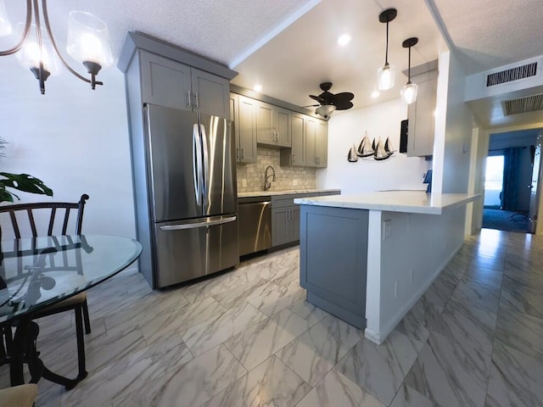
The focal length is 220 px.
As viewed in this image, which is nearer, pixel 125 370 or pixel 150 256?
pixel 125 370

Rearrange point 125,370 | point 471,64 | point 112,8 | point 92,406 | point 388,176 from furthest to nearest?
point 388,176 > point 471,64 > point 112,8 > point 125,370 > point 92,406

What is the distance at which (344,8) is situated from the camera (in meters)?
1.67

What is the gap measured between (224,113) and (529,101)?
4.19 meters

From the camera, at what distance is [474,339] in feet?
4.75

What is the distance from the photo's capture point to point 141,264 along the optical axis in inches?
100

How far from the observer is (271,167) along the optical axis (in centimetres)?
389

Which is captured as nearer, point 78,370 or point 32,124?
point 78,370

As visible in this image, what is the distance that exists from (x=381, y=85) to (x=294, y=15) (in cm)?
95

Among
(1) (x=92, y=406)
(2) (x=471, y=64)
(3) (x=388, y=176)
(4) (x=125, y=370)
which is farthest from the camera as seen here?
(3) (x=388, y=176)

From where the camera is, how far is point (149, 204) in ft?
6.98

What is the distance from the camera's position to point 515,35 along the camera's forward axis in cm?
205

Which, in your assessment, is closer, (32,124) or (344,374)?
(344,374)

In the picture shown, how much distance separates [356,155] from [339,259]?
9.77 ft

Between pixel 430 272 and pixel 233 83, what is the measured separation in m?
3.28

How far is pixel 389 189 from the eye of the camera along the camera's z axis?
3.74 meters

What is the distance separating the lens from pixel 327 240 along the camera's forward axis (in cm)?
169

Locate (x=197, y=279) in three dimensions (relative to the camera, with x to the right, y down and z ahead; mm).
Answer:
(-835, 854, 2443)

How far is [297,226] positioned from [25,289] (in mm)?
3017

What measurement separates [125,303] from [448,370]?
7.94 ft

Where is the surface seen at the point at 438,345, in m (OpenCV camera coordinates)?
(1.07, 0.91, 1.40)

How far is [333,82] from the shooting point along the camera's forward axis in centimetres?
297

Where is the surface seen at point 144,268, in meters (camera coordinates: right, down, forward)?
(-1.41, 0.72, 2.41)
